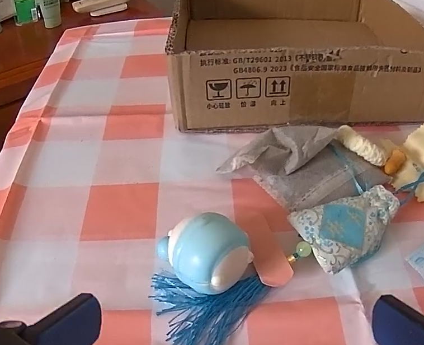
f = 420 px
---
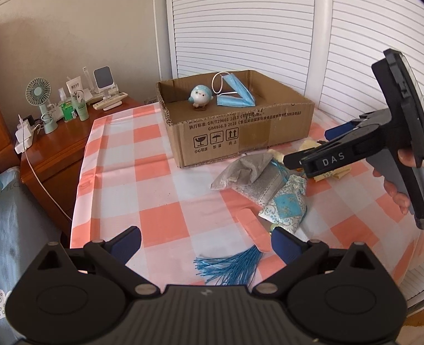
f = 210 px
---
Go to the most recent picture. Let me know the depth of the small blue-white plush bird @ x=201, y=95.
422mm.
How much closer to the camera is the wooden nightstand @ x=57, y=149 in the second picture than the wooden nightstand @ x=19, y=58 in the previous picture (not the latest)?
158mm.
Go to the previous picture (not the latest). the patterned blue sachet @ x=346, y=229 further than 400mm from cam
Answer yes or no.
No.
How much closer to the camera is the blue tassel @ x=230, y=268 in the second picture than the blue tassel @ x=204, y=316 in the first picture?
38mm.
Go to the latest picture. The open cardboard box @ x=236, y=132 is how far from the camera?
303mm.
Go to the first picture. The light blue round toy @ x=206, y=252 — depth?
225mm.
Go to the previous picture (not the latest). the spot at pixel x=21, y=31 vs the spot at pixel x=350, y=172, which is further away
The spot at pixel x=21, y=31.
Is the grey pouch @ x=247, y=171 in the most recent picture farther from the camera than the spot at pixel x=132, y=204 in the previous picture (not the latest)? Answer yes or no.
No.
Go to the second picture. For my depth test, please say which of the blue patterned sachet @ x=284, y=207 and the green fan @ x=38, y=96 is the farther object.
The green fan.
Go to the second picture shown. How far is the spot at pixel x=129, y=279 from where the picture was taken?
61mm.
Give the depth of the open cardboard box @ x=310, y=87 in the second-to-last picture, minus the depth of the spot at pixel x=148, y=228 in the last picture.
102mm.
